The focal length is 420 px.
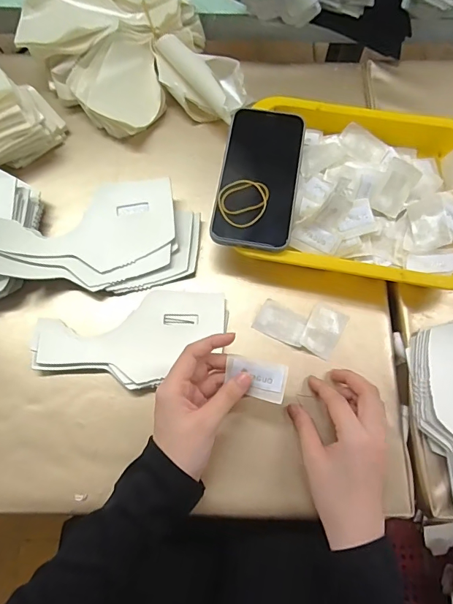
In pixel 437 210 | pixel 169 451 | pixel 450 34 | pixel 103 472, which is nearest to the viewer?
pixel 169 451

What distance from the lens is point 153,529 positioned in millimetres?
339

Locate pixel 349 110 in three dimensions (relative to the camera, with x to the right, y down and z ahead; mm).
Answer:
(137, -213, 464)

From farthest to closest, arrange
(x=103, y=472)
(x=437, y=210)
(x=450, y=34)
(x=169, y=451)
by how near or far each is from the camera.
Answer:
(x=450, y=34)
(x=437, y=210)
(x=103, y=472)
(x=169, y=451)

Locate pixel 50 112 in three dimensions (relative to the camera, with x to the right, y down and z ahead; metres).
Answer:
(-0.204, -0.219, 0.483)

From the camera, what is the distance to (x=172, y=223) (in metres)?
0.44

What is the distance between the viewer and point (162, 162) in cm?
49.7

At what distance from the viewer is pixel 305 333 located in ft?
1.39

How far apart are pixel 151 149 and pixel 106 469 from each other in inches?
14.01

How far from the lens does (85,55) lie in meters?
0.47

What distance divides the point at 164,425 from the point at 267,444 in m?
0.11

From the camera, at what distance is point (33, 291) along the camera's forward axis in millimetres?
438

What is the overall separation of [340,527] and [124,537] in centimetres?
17.1

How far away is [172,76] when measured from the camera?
1.567 feet

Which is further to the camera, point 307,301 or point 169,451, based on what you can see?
point 307,301

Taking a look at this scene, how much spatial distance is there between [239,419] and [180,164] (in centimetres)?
30.2

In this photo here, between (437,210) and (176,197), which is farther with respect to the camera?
(176,197)

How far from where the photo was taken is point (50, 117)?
18.78 inches

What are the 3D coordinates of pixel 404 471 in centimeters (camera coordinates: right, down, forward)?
(16.6, 15.8, 39.1)

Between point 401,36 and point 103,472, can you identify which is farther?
point 401,36

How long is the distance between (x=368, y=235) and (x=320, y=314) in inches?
3.87

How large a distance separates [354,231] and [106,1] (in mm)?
385

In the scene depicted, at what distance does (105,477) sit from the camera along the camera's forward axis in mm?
390
